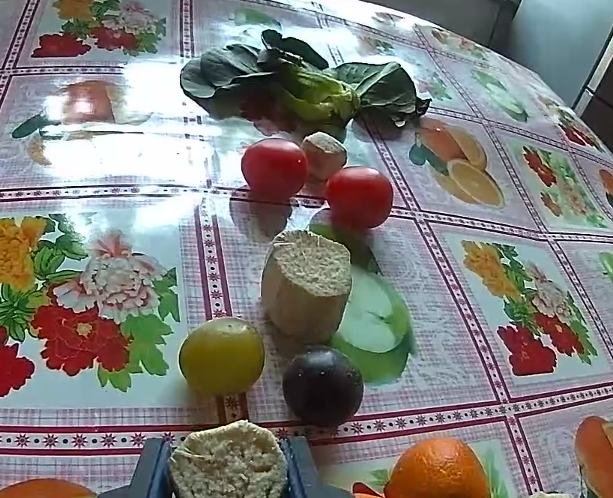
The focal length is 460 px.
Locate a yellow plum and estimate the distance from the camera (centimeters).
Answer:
[221,355], 13.9 centimeters

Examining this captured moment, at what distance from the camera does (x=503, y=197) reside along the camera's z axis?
1.051 ft

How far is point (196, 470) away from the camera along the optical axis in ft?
0.305

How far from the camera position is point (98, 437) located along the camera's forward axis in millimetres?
124

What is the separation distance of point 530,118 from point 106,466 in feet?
1.559

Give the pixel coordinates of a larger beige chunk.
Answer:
[307, 285]

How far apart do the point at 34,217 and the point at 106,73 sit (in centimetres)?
13.7

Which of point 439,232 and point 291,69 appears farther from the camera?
point 291,69

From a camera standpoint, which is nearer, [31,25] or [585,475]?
[585,475]

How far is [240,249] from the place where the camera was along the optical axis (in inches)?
7.92

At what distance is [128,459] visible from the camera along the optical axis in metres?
0.122

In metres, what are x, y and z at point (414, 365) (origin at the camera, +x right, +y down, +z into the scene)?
(0.046, 0.047, 0.186)

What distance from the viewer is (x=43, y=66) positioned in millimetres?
257

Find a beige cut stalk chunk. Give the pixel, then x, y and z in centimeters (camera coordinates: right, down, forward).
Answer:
[228,486], at (-1.6, 5.3, 9.3)

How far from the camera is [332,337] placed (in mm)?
182

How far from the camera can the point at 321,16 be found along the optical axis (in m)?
0.401

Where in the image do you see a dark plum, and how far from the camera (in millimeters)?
[322, 385], 143 millimeters

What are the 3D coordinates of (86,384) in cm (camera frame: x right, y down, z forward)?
(-7.2, 4.3, 13.5)

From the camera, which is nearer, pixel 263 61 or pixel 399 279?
pixel 399 279

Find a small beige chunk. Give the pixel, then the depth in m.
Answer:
[324, 152], 0.244 m

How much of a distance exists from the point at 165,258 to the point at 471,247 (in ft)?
0.574

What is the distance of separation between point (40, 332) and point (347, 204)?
0.492ft
